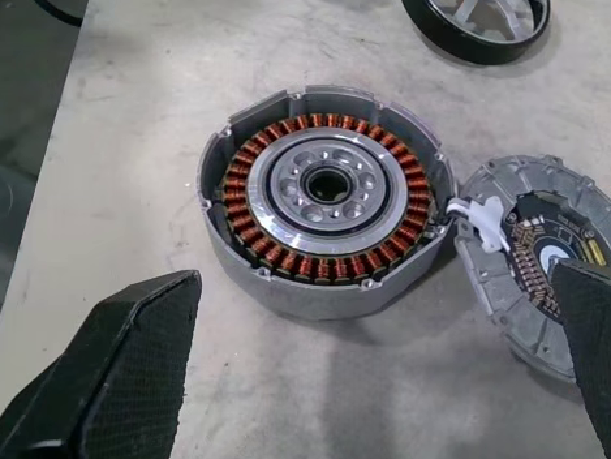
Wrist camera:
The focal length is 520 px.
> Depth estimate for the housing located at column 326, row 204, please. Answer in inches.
The housing located at column 326, row 204 sits about 7.4 in away.
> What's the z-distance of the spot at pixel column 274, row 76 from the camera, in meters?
I'd estimate 0.262 m.
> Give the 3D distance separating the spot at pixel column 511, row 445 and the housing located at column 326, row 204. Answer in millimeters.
103 mm or so.
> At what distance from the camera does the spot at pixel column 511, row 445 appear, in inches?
Roughly 6.5 in.
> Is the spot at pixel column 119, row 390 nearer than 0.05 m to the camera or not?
Nope
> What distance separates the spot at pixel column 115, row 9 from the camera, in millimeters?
283 mm, roughly.
